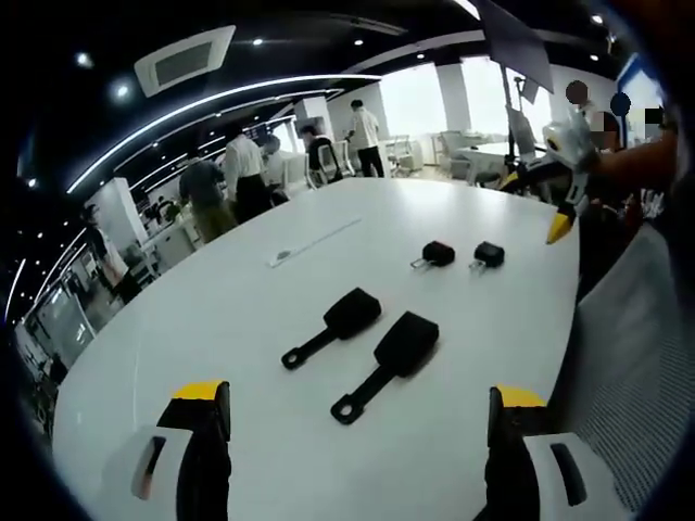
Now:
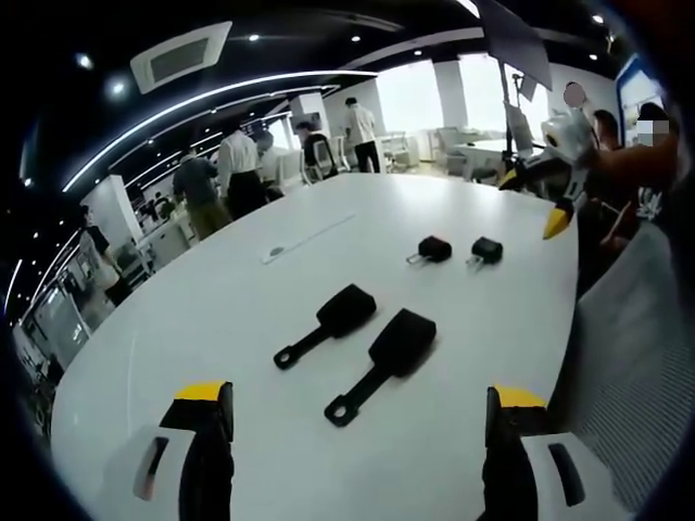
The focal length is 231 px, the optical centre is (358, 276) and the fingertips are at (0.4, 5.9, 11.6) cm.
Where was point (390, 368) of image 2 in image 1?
[394, 368]
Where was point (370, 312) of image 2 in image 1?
[376, 314]
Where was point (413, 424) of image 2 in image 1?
[416, 423]
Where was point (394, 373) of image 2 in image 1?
[398, 374]
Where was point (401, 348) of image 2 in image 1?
[405, 350]
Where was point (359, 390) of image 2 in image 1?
[365, 389]
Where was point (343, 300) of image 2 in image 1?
[349, 303]
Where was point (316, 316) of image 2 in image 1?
[323, 318]
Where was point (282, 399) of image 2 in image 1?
[288, 399]
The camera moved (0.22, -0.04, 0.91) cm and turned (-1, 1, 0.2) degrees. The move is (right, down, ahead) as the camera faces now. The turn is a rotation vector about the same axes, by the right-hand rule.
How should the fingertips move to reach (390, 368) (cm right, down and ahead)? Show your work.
Same point in image 1: (394, 368)
Lens distortion: small
With the camera's turn undone = (394, 368) rotated by (1, -1, -0.2) degrees = (390, 363)
Shift in y = 363 - 368 = -5 px, too small to triangulate
Depth ≈ 23.2 cm
Right of the camera ≈ 3.5 cm
Down from the camera ≈ 9.9 cm
Offset = (right, down, depth) - fingertips = (3.5, 9.9, 23.2) - (0.4, 5.9, 11.6) = (3.1, 4.0, 11.6) cm
Between the fingers? no
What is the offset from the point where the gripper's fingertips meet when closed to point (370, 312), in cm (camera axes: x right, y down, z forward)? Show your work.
Same point in image 1: (376, 314)
Lens distortion: small
With the camera's turn undone = (376, 314) rotated by (1, -1, -0.2) degrees = (372, 310)
Shift in x = 372 - 370 = 2 px, too small to triangulate
Depth ≈ 32.2 cm
Right of the camera ≈ 1.8 cm
Down from the camera ≈ 5.1 cm
Offset = (right, down, depth) - fingertips = (1.8, 5.1, 32.2) - (0.4, 5.9, 11.6) = (1.4, -0.8, 20.6) cm
Between the fingers? no
